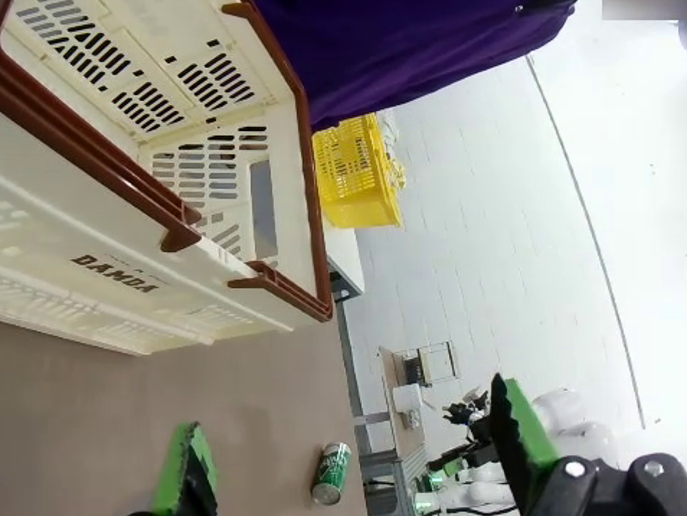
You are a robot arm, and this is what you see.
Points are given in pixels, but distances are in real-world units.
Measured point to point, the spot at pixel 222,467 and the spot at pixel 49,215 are 0.45 meters apart.
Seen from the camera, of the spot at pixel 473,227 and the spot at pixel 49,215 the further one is the spot at pixel 473,227.
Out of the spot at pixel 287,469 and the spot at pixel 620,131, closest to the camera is the spot at pixel 287,469.
